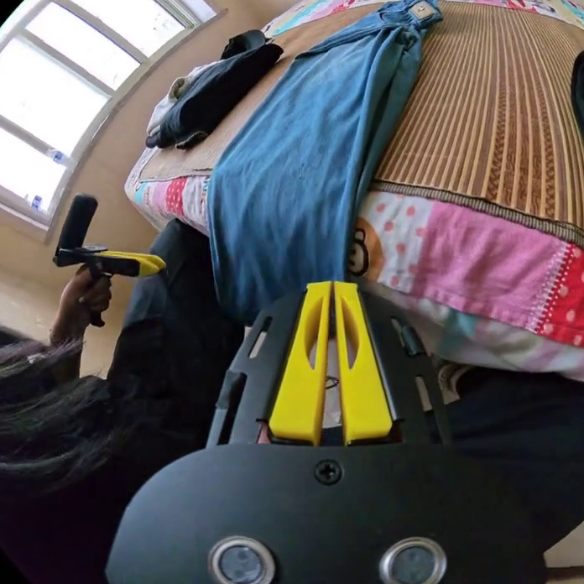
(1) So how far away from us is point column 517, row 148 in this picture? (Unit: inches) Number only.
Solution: 5.4
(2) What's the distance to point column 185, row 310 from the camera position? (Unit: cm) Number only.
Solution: 43.6
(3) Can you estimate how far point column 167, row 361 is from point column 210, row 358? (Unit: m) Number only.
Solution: 0.079
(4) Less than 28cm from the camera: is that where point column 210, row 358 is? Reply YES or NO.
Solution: NO
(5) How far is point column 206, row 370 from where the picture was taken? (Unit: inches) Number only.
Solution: 16.0
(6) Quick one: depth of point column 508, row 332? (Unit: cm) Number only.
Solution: 15.2
